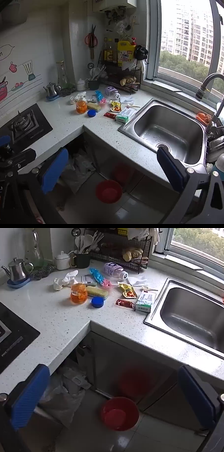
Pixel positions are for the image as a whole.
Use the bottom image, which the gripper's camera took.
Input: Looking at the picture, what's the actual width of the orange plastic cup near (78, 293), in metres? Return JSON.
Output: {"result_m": 0.060}
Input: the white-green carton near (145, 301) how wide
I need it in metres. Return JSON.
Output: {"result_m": 0.055}
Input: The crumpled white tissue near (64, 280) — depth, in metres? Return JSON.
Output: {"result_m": 0.566}
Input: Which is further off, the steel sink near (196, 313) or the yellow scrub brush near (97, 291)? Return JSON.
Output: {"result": "steel sink"}
